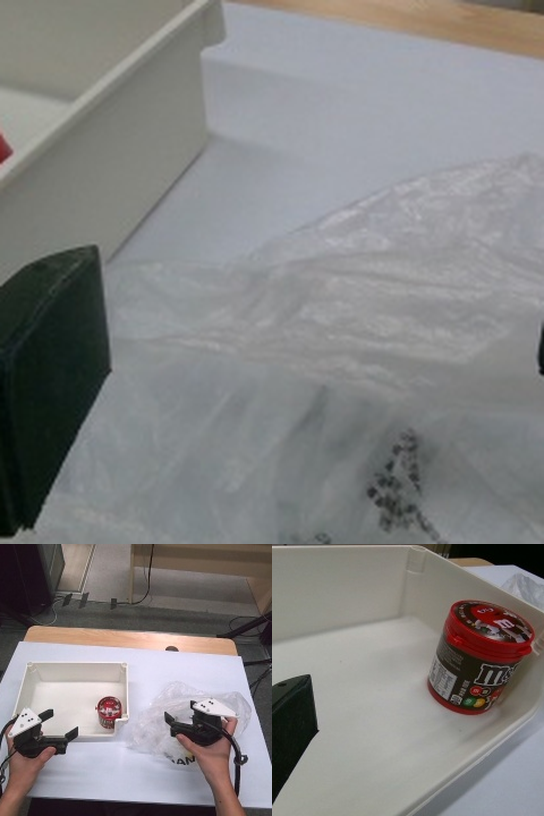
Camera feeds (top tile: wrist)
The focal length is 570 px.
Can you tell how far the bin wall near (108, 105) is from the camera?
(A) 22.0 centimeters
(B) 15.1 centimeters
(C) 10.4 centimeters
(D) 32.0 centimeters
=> A
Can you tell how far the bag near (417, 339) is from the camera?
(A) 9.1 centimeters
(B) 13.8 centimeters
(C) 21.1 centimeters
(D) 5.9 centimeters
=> C
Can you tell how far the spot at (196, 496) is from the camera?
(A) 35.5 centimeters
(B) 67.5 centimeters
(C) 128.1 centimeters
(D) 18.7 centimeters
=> D
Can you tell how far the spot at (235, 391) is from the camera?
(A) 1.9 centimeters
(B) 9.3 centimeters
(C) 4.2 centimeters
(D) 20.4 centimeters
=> D
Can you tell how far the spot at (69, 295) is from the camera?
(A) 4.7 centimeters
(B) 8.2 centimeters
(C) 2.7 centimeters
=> B
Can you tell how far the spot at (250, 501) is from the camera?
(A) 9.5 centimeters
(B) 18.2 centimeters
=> B
